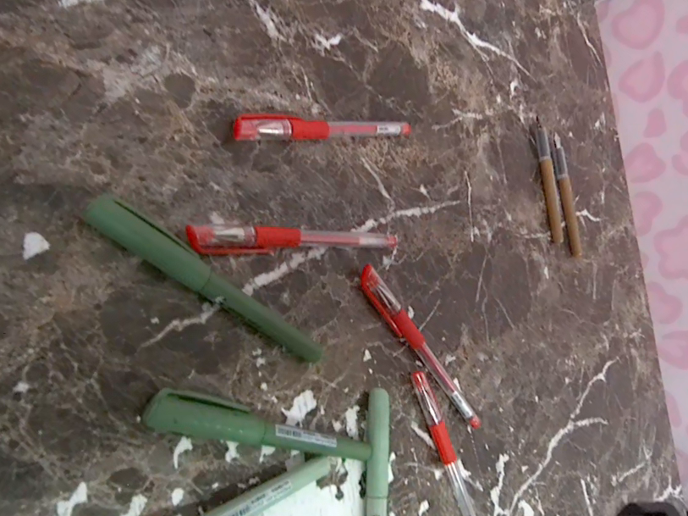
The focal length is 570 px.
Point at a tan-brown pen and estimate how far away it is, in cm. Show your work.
Location: (560, 163)
Edges: (555, 135), (577, 256)
Apparent size = √((577 − 555)² + (256 − 135)²) = 123 px
Real size ≈ 12.3 cm
Depth = focal length × real size ÷ apparent size = 570 × 12.3 ÷ 123 = 57.0 cm
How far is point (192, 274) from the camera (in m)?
0.263
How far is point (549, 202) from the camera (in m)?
0.575
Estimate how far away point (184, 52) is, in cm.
28.9
